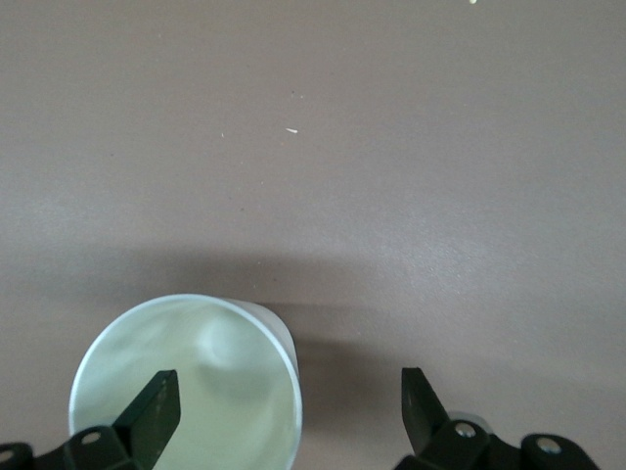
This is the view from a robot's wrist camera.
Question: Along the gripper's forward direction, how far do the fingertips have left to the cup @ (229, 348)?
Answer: About 4cm.

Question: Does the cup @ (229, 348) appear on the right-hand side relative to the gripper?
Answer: no

